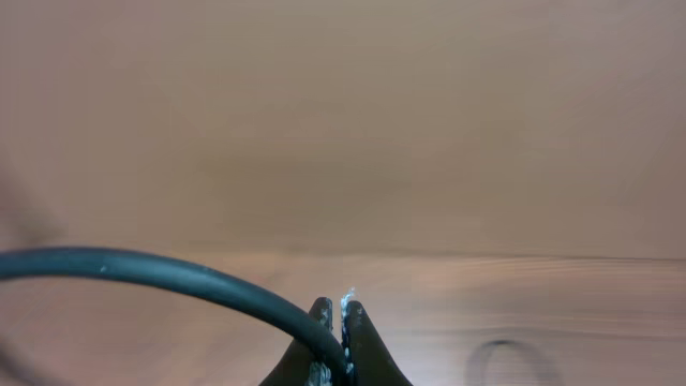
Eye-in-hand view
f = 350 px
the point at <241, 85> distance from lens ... 467 mm
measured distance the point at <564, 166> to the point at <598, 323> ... 328 mm
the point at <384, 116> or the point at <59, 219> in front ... the point at <384, 116>
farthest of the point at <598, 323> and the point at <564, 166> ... the point at <598, 323>
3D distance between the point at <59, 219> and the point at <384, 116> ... 663 mm
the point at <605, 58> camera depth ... 436 mm
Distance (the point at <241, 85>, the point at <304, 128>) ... 106 mm
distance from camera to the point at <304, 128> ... 518 mm
